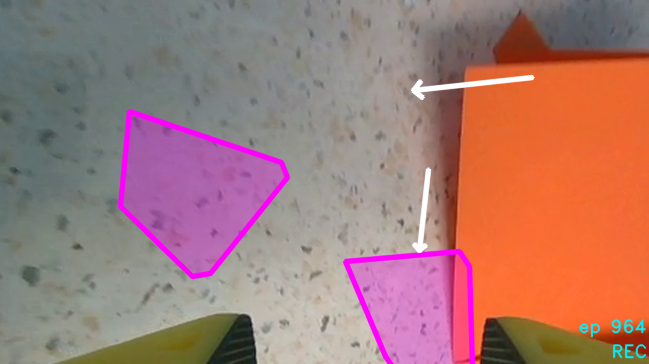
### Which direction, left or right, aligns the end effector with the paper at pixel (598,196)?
right

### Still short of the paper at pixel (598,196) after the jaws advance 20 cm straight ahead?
no

